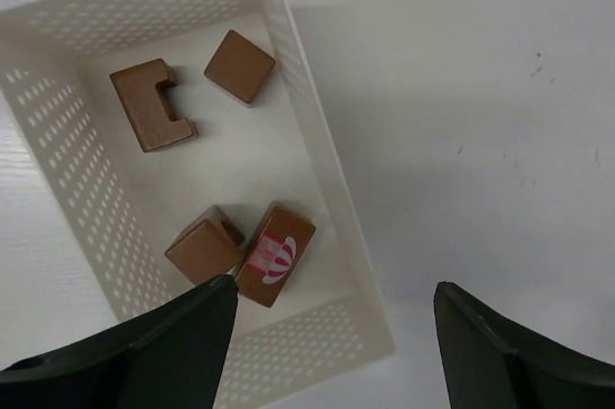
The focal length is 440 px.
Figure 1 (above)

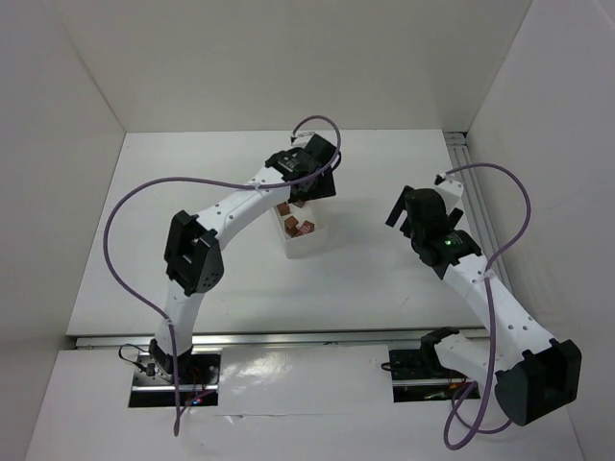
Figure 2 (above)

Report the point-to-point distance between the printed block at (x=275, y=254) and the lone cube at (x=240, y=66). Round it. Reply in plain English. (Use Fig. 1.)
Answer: They're about 11 centimeters apart.
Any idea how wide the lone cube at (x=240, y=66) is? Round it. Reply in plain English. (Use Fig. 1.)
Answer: Somewhere near 3 centimeters.
